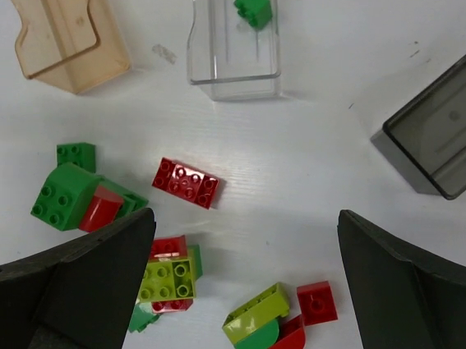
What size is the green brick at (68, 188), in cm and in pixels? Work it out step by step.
Actual size ≈ 5.0 cm
Endpoints: (51, 224), (79, 167)
Apparent size = sqrt((79 - 51)^2 + (224 - 167)^2) = 64 px
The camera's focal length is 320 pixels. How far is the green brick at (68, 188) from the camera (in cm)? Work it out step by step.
Distance from the camera = focal length * actual size / apparent size = 320 * 5.0 / 64 = 25.0 cm
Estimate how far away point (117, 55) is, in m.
0.326
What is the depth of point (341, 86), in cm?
32.5
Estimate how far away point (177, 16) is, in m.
0.348
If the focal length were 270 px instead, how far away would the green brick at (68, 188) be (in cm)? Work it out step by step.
Distance from the camera = focal length * actual size / apparent size = 270 * 5.0 / 64 = 21.1 cm
